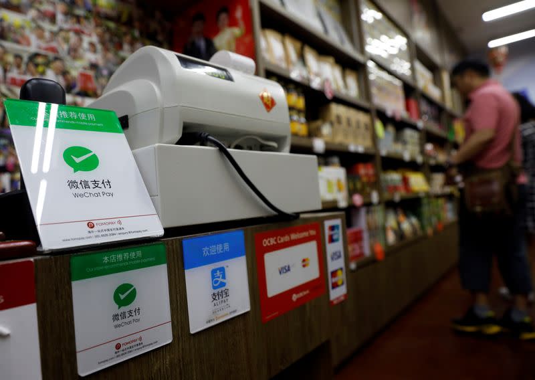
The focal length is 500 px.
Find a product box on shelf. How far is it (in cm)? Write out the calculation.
Pixel: (333, 184)
Opposite edges: (327, 166), (341, 207)
Size in pixels = sqrt((341 - 327)**2 + (207 - 166)**2) = 43 px
Actual size ~ 15.2 cm
Distance from the camera = focal length * actual size / size in pixels = 500 * 15.2 / 43 = 176.7 cm
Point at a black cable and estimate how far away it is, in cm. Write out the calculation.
Pixel: (237, 168)
Opposite edges: (188, 133), (295, 219)
Size in pixels = sqrt((295 - 188)**2 + (219 - 133)**2) = 137 px
Actual size ~ 24.7 cm
Distance from the camera = focal length * actual size / size in pixels = 500 * 24.7 / 137 = 90.1 cm
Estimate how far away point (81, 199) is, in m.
0.759
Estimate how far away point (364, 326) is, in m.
1.903
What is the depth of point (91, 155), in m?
0.797
